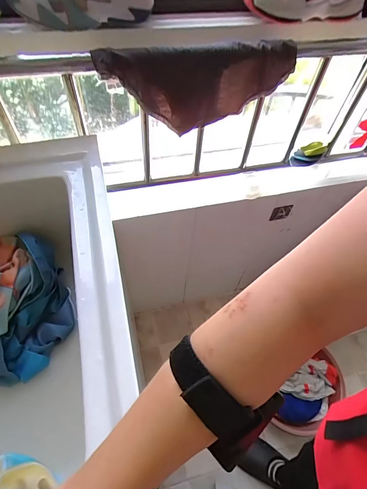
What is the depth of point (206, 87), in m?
0.574
